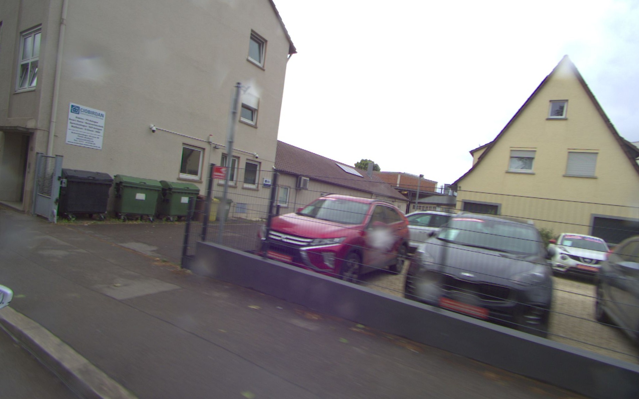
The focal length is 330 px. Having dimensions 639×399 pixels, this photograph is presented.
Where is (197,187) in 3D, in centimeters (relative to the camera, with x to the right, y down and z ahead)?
(-529, -86, 1411)

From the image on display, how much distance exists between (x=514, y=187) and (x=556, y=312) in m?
13.6

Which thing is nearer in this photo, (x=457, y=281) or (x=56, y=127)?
(x=457, y=281)

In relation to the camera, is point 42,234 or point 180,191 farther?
point 180,191

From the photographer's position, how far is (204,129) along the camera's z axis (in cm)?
1411

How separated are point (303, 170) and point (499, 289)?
21301 mm

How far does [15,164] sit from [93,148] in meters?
2.91

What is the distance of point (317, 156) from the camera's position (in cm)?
3326

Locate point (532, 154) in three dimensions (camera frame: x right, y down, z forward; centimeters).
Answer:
(1142, -283, 1772)

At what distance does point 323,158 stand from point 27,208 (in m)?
26.5

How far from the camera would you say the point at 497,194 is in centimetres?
1840

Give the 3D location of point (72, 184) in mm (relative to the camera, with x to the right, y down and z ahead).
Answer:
(-7084, -657, 9370)

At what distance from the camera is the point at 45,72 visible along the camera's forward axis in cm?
937

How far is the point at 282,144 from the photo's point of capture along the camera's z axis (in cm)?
2828

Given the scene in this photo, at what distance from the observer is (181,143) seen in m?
13.3

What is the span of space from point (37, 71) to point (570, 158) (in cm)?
2229

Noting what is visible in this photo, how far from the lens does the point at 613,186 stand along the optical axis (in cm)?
1584

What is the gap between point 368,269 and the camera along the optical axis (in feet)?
20.8

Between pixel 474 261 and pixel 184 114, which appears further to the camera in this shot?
pixel 184 114

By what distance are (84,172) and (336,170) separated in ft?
79.0

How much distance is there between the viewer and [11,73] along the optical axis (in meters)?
10.7

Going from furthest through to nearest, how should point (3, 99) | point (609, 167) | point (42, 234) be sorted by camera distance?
point (609, 167)
point (3, 99)
point (42, 234)

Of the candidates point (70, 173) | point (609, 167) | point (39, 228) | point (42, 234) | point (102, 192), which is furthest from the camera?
point (609, 167)
